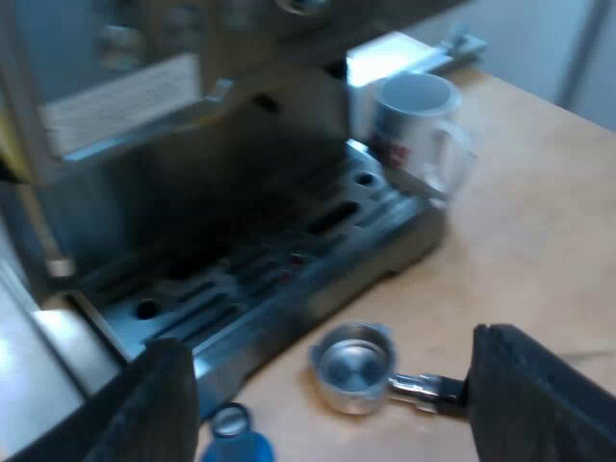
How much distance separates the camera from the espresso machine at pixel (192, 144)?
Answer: 44.5 cm
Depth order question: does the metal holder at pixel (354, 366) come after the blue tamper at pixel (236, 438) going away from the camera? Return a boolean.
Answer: true
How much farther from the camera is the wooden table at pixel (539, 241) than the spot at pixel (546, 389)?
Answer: 46.7 cm
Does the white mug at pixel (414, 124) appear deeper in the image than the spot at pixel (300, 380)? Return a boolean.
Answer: true
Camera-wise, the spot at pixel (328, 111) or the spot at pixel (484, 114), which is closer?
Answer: the spot at pixel (328, 111)
